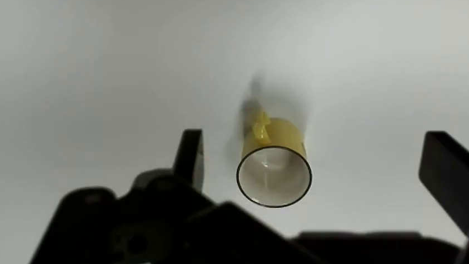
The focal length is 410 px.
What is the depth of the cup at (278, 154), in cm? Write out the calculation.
True size ~ 12.1 cm
Endpoints: (267, 207), (286, 120)
Size in pixels = sqrt((286 - 267)**2 + (207 - 120)**2) = 89 px
Distance = focal length * true size / size in pixels = 410 * 12.1 / 89 = 55.7 cm
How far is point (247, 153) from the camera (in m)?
0.519
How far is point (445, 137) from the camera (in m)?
0.150
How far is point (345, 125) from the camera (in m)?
0.581
